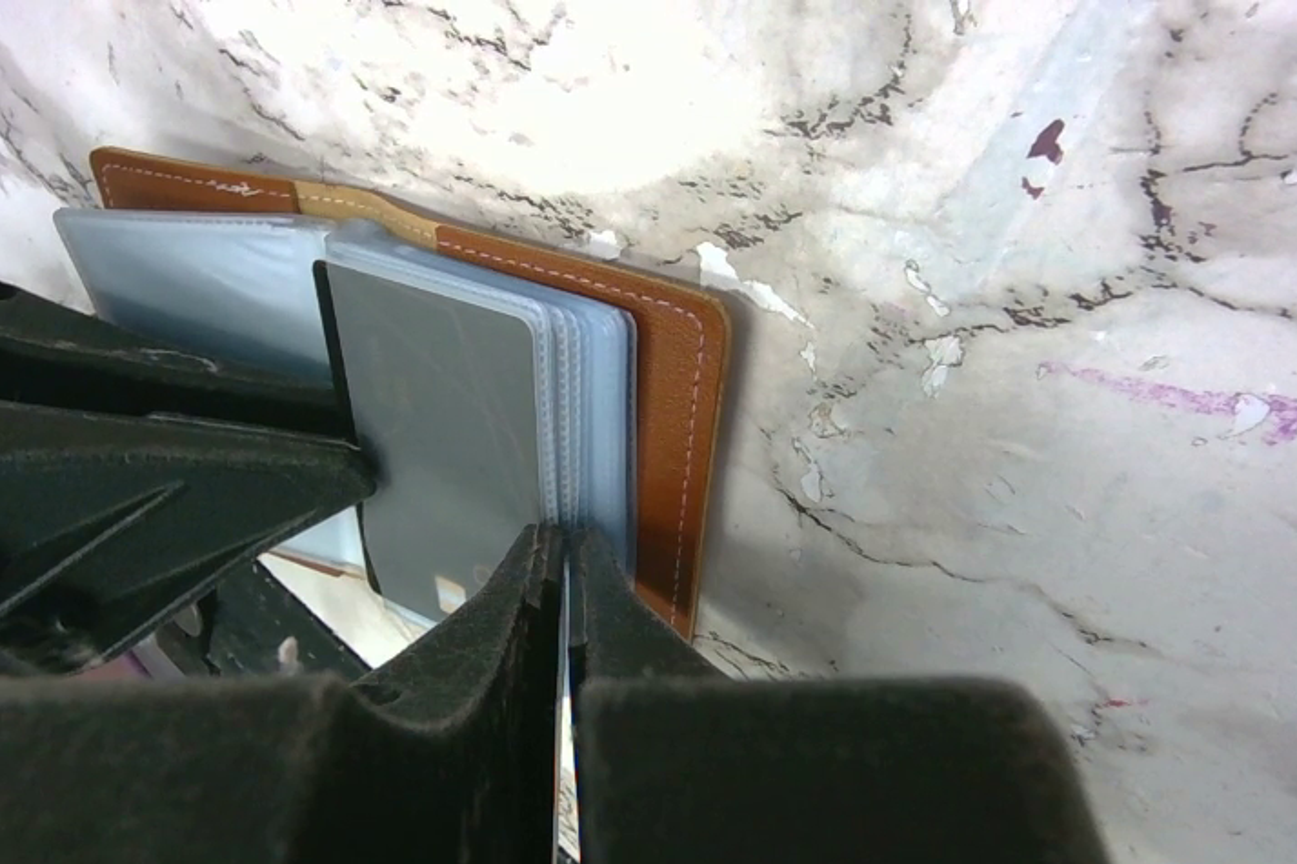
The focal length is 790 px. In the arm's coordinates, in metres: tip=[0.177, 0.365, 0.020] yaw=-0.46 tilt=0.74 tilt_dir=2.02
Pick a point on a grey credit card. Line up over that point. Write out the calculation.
Grey credit card: at (441, 355)
Going straight down, the gripper lands at: (603, 516)
Error right in the image ~ -0.023 m
Error up in the image ~ 0.033 m
Image right, in the arm's axes = (cos(yaw), sin(yaw)) = (cos(-0.46), sin(-0.46)) = (0.896, -0.444)
Image up, in the arm's axes = (-sin(yaw), cos(yaw)) = (0.444, 0.896)
Move = error right * image right + error up * image up = -0.023 * (0.896, -0.444) + 0.033 * (0.444, 0.896) = (-0.006, 0.040) m
Goal = tip + move = (0.177, 0.365) + (-0.006, 0.040) = (0.171, 0.405) m
Distance to move = sqrt((-0.006)**2 + 0.040**2) = 0.040 m
Lined up to begin with (within 0.02 m)? 0.040 >= 0.02, so no
